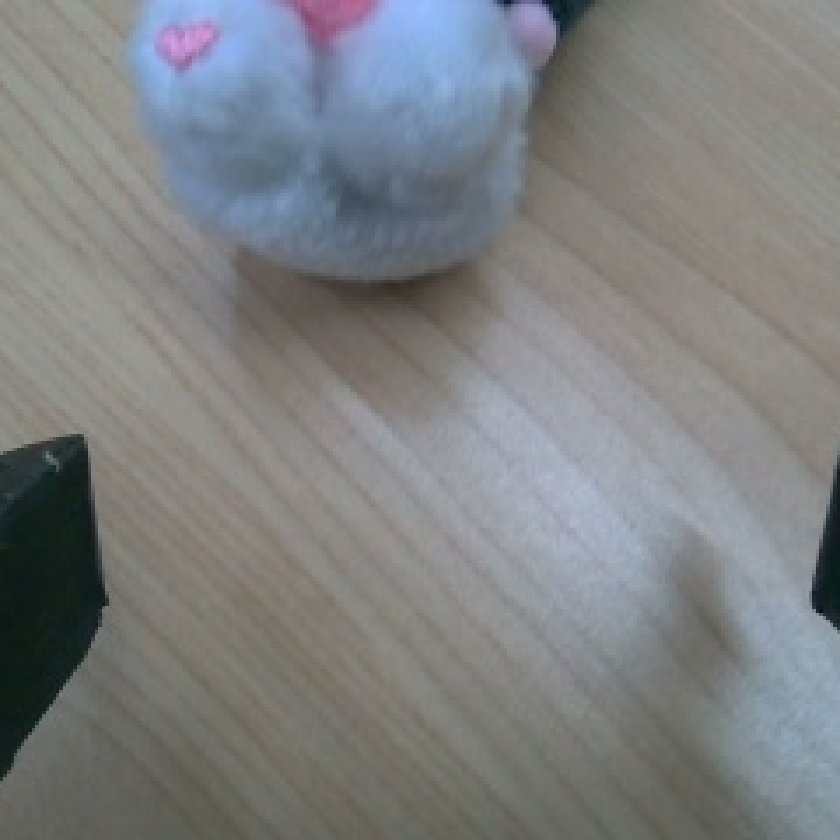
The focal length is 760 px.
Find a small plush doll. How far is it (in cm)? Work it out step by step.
Position in the image: (334, 110)
Endpoints: (155, 141), (523, 141)
Span in pixels = 523 − 155 = 368 px
True span ≈ 5.3 cm
Depth = focal length × true span ÷ span in pixels = 760 × 5.3 ÷ 368 = 10.9 cm
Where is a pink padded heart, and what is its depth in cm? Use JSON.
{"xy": [183, 43], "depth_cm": 9.6}
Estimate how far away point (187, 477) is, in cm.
12.5
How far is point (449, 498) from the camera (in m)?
0.123
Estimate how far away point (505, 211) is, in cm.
11.9
